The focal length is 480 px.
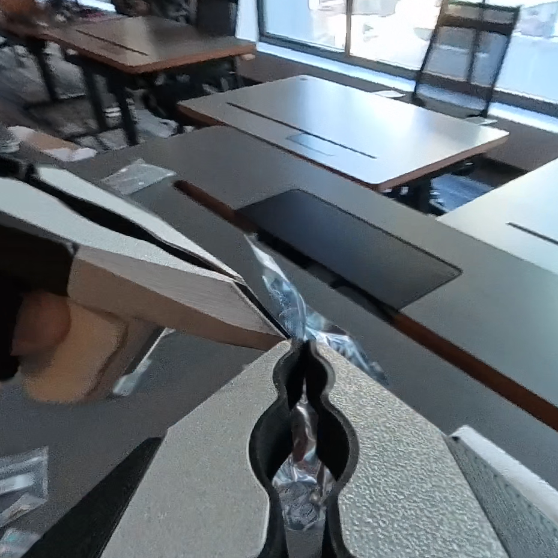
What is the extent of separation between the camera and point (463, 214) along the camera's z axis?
4.762ft

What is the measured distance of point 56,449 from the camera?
0.31 m

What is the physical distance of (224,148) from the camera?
0.76 m

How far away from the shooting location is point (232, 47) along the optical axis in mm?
2954

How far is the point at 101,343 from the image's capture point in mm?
146

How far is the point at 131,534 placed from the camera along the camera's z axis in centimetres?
7.0

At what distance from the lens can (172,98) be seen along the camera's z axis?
2.85 meters

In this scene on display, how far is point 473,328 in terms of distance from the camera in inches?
15.43

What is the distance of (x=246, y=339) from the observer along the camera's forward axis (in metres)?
0.15
